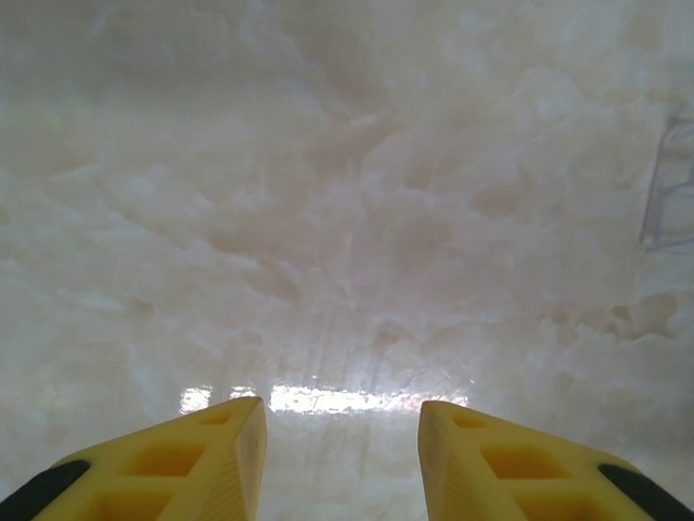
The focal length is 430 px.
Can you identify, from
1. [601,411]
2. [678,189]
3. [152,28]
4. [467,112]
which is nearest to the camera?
[152,28]

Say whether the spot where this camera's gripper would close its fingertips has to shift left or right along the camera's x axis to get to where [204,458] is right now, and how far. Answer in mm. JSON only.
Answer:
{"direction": "left", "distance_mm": 22}

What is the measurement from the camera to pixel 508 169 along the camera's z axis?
0.209 m

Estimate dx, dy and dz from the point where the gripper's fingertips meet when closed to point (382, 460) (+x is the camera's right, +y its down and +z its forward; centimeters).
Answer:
(2.3, 7.5, 14.2)

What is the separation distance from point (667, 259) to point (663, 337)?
4.5 centimetres

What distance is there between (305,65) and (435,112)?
0.063 metres

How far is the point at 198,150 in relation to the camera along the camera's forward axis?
190mm

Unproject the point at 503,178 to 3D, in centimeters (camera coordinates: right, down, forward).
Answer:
(8.1, -4.2, 21.0)

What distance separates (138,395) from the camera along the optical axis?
0.210 meters

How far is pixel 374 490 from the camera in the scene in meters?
0.239

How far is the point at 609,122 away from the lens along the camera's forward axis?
0.211 metres

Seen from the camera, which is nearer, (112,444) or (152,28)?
(112,444)

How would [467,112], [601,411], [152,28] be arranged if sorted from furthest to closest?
[601,411]
[467,112]
[152,28]

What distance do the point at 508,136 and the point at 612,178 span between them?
62 mm

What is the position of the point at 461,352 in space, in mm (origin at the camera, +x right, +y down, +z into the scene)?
(65, 47, 227)

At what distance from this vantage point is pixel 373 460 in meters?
0.235

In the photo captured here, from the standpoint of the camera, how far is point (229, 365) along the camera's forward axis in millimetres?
213

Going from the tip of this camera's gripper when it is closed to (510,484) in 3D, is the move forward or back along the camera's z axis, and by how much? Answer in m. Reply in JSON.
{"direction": "back", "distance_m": 0.033}

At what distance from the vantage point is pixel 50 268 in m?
0.193

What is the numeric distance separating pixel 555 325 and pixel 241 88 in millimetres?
200

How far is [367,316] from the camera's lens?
0.216 meters

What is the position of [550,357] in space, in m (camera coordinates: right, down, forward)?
(0.117, 0.052, 0.235)

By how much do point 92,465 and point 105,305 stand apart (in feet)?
0.503

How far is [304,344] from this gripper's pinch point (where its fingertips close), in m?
0.123

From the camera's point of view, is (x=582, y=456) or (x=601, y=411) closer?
(x=582, y=456)

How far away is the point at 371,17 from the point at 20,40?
0.146 metres
